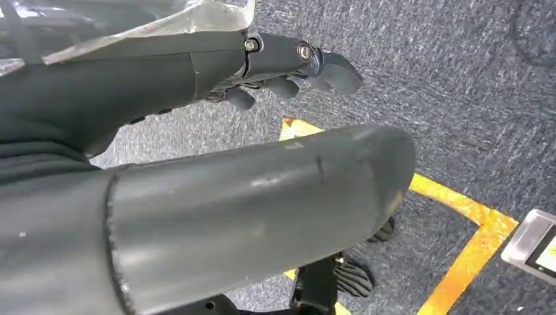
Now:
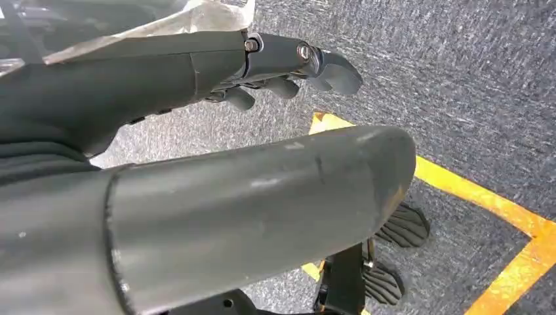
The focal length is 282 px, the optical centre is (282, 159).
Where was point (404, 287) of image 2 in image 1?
[375, 279]
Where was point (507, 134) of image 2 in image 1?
[455, 134]
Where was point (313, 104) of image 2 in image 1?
[282, 111]
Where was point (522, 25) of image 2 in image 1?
[461, 39]
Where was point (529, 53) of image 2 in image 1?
[469, 63]
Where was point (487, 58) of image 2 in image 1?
[435, 67]
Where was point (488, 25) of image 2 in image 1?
[434, 38]
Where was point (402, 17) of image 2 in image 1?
[361, 29]
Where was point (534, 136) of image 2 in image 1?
[477, 136]
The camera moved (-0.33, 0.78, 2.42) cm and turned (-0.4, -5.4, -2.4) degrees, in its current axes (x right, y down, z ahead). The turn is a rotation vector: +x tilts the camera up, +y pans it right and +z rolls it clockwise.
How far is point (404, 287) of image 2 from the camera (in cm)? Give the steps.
Same point in image 1: (375, 279)
Lens distortion: small
Corrected for the turn = (375, 279) rotated by (0.4, 5.4, 2.4) degrees = (400, 285)
Parallax in x = 400 - 404 = -4 px, too small to triangulate
Depth ≈ 65.0 cm
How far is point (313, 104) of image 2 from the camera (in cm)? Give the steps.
Same point in image 1: (282, 111)
Lens distortion: small
Corrected for the turn = (282, 111) rotated by (0.4, 5.4, 2.4) degrees = (311, 109)
Parallax in y = 109 - 104 = 5 px, too small to triangulate
Depth ≈ 71.1 cm
